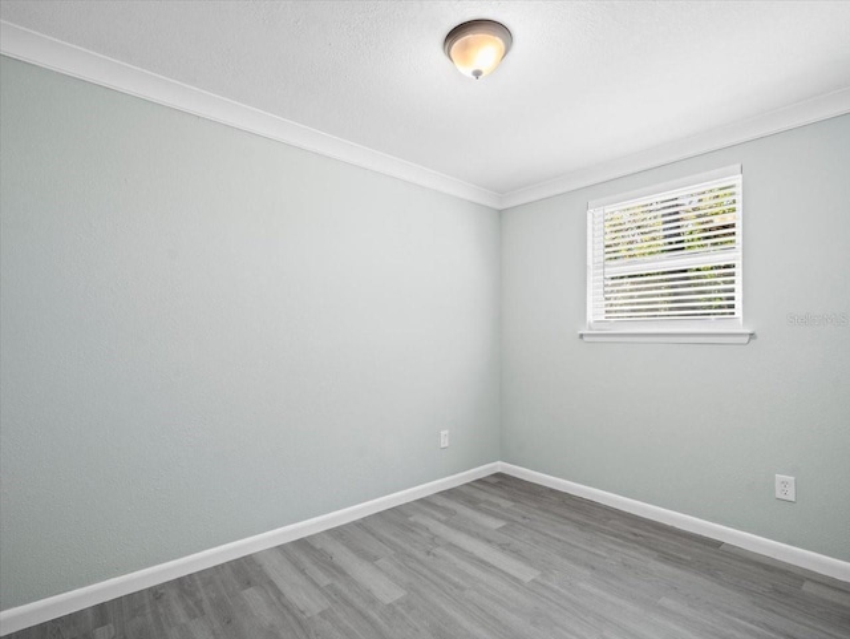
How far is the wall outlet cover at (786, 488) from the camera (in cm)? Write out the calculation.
Edges: (785, 475), (785, 501)
Actual span ≈ 14.1 cm
Span in the image = 501 − 475 = 26 px
Focal length ≈ 440 px
Distance = focal length × actual span ÷ span in the image = 440 × 14.1 ÷ 26 = 238.6 cm
